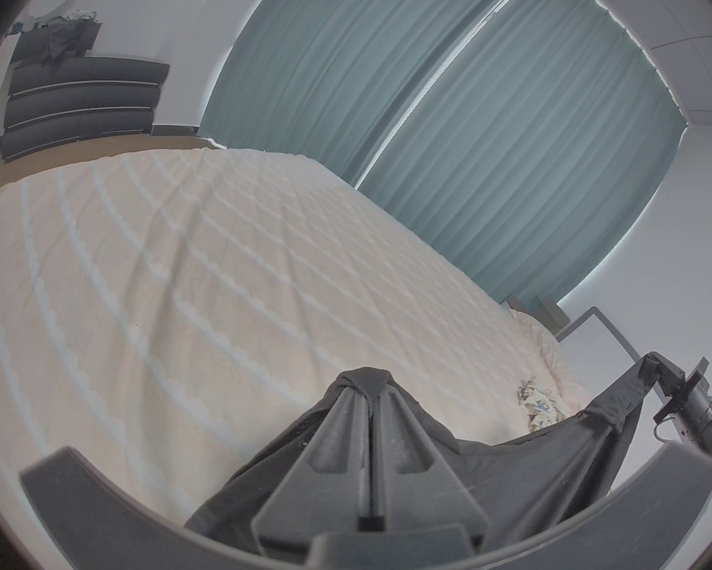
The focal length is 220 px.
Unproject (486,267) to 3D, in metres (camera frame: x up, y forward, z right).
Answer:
(0.121, 1.417, 0.944)

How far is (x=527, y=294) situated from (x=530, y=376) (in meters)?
1.095

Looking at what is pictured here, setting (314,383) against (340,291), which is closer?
(314,383)

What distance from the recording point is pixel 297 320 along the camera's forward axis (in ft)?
1.031

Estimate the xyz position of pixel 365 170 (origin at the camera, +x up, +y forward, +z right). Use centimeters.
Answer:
(75.1, 132.6, 5.6)

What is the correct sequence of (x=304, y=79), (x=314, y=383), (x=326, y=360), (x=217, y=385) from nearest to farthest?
(x=217, y=385)
(x=314, y=383)
(x=326, y=360)
(x=304, y=79)

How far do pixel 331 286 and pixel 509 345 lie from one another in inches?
30.58

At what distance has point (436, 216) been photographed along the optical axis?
1353 millimetres

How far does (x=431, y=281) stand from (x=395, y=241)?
21.1 cm

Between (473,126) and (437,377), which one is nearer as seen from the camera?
(437,377)

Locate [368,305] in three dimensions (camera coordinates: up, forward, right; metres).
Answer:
(-0.042, 0.436, 0.025)

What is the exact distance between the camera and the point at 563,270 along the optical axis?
1.251 m

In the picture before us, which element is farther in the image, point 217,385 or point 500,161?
point 500,161

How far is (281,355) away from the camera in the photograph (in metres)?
0.261

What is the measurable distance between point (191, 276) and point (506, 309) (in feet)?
5.942

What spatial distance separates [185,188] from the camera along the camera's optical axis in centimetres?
35.3

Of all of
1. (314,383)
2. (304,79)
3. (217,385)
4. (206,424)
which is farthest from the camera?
(304,79)

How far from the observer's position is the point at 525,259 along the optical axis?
1307 millimetres

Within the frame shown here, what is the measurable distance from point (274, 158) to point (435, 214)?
1.041m

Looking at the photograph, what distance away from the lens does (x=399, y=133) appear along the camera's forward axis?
115.9 cm

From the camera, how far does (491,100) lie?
0.896 m

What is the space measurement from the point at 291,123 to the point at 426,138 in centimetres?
94.6

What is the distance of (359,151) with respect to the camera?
50.34 inches
